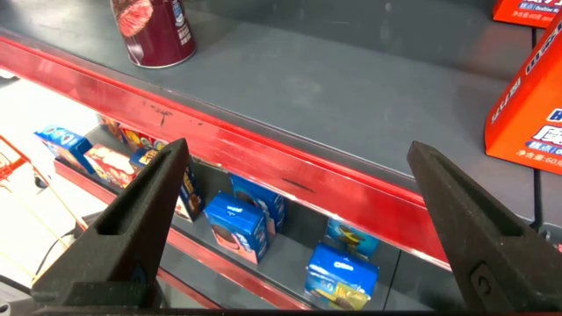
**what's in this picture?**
A gripper's two black fingers in front of dark shelves with red edges, holding a can and various colourful packaged boxes.

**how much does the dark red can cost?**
Can't tell the can's price from the photo.

**Looking at this photo, what's the depth of the spot at (112, 170), in millimetres?**
635

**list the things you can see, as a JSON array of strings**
["dark grey shelves with red edges", "dark red can", "orange-red boxes", "small blue boxes", "other small colourful boxes", "black gripper fingers"]

**Distance of the orange box at pixel (527, 96) from the lens, in millimetres?**
156

